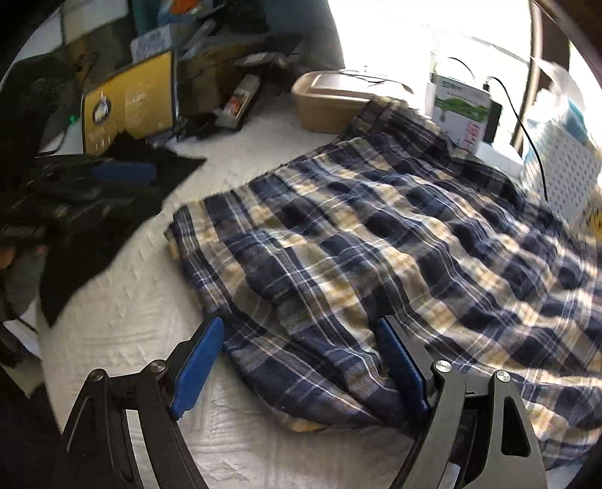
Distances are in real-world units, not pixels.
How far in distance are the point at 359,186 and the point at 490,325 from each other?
0.13 meters

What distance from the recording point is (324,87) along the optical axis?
0.22 m

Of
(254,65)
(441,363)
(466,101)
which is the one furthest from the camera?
(254,65)

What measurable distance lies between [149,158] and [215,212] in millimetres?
158

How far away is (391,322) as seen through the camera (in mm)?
98

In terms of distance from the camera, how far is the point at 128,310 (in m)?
0.13

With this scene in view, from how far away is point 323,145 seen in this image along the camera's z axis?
0.23m

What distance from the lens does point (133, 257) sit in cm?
15.9

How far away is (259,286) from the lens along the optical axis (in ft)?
0.38

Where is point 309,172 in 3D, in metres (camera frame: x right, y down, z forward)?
(0.009, -0.074, 0.190)

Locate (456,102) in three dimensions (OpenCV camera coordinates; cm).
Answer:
(15.8, -15.7, 15.2)

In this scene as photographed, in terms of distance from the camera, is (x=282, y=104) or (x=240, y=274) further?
(x=282, y=104)

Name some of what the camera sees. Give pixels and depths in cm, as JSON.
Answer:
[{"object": "white cover", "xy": [124, 320], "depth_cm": 12.6}]

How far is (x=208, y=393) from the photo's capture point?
10.0 centimetres

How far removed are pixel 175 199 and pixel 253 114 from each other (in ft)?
0.70

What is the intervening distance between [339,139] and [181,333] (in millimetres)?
233

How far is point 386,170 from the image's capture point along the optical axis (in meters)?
0.18

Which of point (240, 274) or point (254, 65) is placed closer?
point (240, 274)
